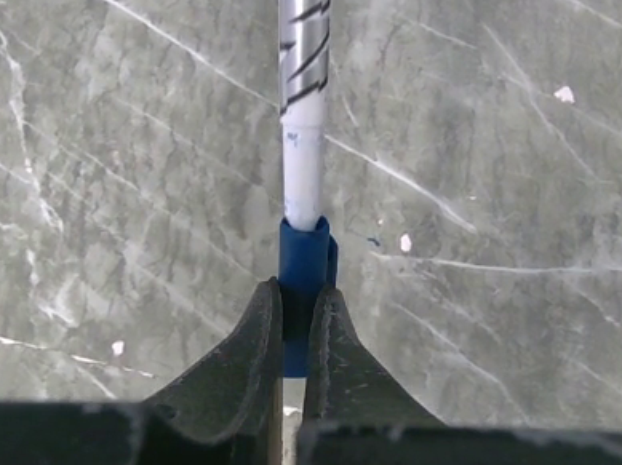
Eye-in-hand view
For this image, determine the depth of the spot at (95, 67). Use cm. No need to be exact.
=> About 33 centimeters
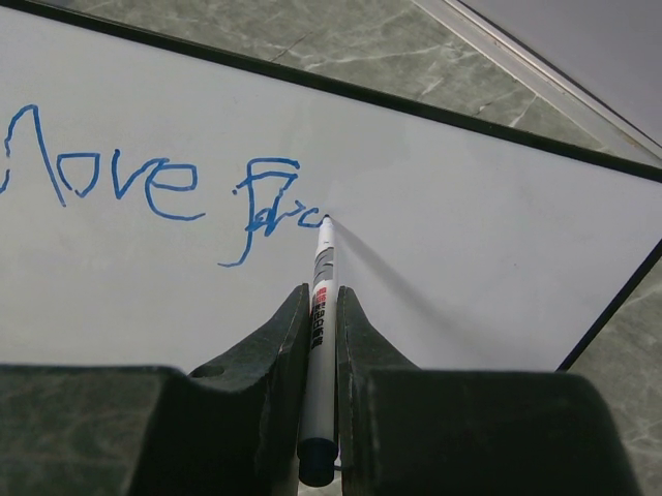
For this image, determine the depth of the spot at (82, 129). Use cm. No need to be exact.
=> About 20 centimeters
